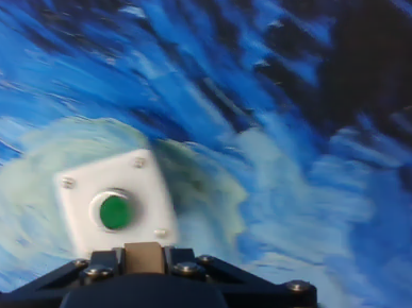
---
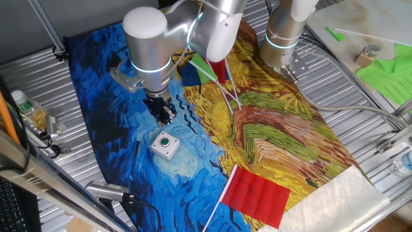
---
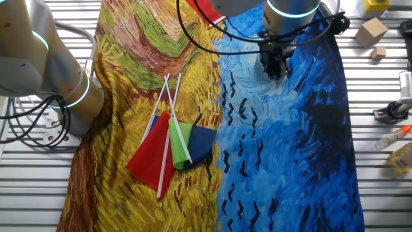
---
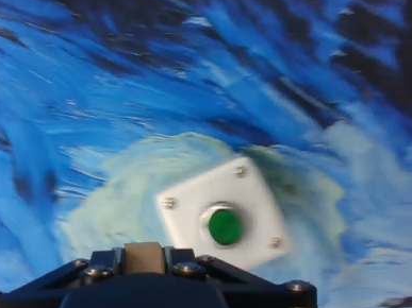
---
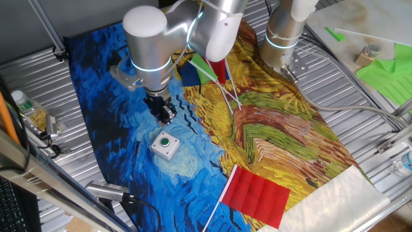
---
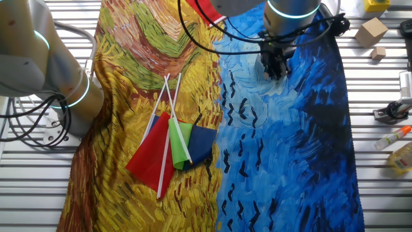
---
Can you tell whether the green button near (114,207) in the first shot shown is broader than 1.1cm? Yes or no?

yes

